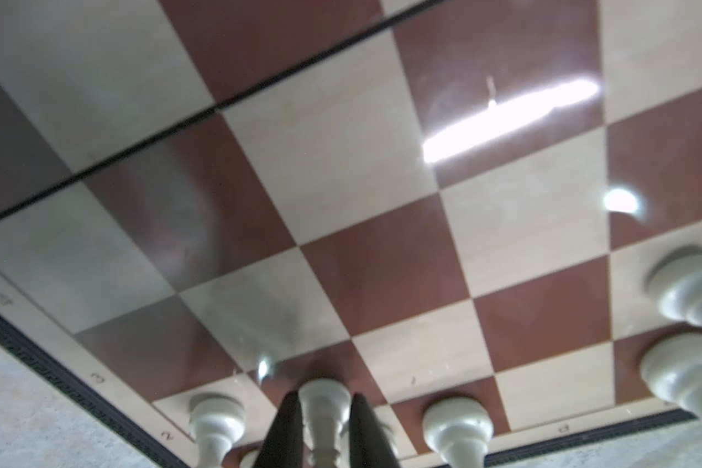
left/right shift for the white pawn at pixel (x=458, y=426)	3.8 centimetres to the right
